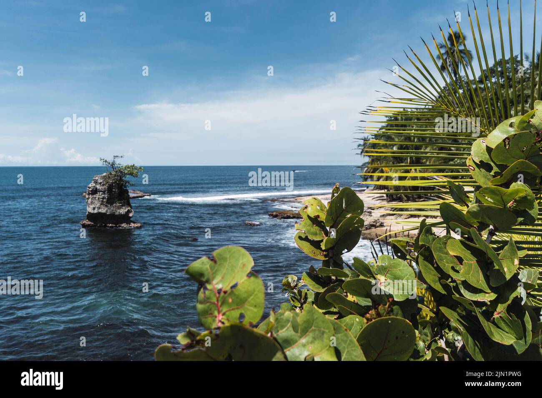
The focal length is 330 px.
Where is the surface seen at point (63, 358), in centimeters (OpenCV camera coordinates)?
(-876, 672, 1387)

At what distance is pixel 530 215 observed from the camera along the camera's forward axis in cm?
114

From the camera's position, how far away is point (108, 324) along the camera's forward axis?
17.1m

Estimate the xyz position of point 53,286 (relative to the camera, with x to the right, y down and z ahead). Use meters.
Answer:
(-14.92, 5.98, 22.55)

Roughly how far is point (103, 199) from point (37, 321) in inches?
903

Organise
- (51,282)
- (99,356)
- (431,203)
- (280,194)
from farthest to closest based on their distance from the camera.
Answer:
1. (280,194)
2. (51,282)
3. (99,356)
4. (431,203)

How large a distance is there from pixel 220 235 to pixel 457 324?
117 ft

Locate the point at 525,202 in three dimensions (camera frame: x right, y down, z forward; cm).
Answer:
(87, 1, 112)

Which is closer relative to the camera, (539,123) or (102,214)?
(539,123)

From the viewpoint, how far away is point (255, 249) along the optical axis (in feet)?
95.8

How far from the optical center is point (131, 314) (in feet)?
59.3

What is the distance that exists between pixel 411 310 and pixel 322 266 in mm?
571

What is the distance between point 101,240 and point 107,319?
18623mm

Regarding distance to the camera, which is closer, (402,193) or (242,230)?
(402,193)

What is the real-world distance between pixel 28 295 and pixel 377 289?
26.3 meters

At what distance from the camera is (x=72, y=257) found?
1136 inches

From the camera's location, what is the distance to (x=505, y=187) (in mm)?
1302

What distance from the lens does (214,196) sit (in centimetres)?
7456

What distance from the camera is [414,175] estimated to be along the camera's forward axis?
5.87ft

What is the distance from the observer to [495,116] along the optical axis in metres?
2.10

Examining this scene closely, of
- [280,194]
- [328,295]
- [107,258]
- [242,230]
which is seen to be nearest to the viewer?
[328,295]

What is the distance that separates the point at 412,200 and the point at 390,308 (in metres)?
39.7

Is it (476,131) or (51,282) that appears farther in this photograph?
(51,282)
